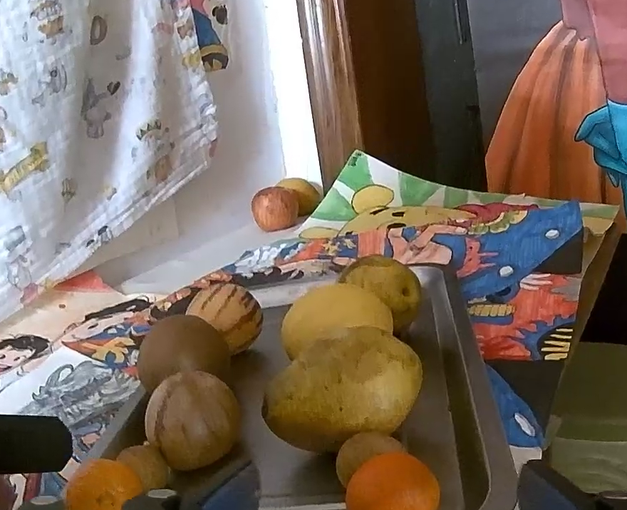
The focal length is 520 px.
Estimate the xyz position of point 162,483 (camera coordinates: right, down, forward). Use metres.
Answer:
(-0.072, 0.101, 0.222)

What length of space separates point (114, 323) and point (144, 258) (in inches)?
6.59

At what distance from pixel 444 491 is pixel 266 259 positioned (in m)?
0.410

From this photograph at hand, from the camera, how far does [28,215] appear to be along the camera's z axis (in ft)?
1.588

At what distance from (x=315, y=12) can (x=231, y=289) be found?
51.7 centimetres

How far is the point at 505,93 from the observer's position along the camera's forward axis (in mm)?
808

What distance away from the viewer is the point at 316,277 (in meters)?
0.501

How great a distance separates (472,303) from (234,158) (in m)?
0.478

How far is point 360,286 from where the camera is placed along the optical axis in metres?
0.321

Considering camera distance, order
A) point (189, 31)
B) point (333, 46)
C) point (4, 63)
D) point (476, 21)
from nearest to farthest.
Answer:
point (4, 63) → point (189, 31) → point (333, 46) → point (476, 21)

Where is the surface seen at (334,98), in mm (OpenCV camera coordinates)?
(25, -225, 741)

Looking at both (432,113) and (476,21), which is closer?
(476,21)

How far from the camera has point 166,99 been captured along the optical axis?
613mm

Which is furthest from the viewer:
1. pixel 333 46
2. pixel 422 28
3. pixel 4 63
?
pixel 422 28

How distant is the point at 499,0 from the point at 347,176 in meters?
0.394

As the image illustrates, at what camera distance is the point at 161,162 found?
24.24 inches

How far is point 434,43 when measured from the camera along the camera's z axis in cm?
85.5

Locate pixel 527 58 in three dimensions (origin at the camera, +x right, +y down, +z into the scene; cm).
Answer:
(32.7, -32.6, 76.6)

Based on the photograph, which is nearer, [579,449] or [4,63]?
[4,63]

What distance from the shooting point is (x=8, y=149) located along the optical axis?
1.516 feet

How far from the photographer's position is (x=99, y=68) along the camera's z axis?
0.556 meters

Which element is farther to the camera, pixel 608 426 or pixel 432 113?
pixel 432 113

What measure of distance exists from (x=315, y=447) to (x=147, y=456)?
78 mm
